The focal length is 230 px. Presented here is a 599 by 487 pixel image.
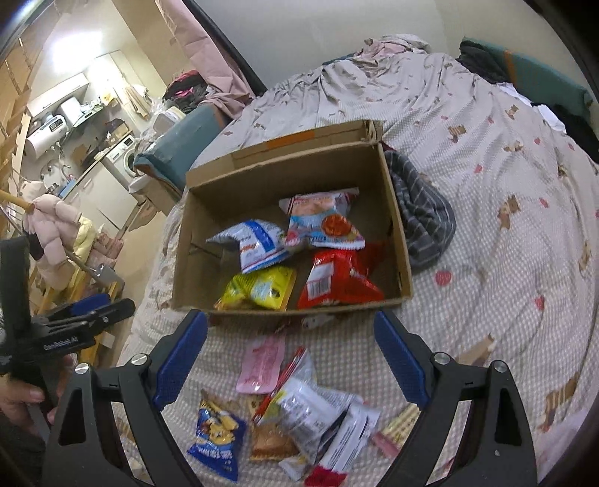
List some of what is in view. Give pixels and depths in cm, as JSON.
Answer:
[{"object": "blue bag", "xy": [217, 438], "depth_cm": 19.1}, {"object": "silvery bag", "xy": [311, 412], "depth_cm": 16.8}, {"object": "grey striped cloth", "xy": [423, 217], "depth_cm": 26.8}, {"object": "pink packet", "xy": [262, 363], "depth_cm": 24.9}, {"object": "open cardboard box", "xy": [397, 232], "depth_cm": 21.7}]

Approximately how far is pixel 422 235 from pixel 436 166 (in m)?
0.164

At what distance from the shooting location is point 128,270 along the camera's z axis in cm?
160.7

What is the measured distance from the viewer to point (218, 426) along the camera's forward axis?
0.670ft

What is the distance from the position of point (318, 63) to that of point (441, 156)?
4.370ft

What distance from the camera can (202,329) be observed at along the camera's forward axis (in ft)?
0.348

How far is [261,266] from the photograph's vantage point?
278mm

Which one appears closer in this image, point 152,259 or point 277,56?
point 277,56

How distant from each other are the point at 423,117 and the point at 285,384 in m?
0.614

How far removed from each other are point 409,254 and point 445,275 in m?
0.059

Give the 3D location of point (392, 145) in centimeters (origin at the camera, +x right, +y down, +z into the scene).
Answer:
(21.5, -21.7, 41.6)

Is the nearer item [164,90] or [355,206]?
[355,206]

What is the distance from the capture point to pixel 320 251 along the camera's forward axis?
27.6 cm

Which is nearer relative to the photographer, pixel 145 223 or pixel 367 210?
pixel 367 210

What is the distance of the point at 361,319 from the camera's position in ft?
0.854

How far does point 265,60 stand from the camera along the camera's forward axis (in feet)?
3.732

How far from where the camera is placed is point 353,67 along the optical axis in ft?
2.872

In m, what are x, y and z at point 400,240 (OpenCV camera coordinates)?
(0.107, -0.008, 0.205)
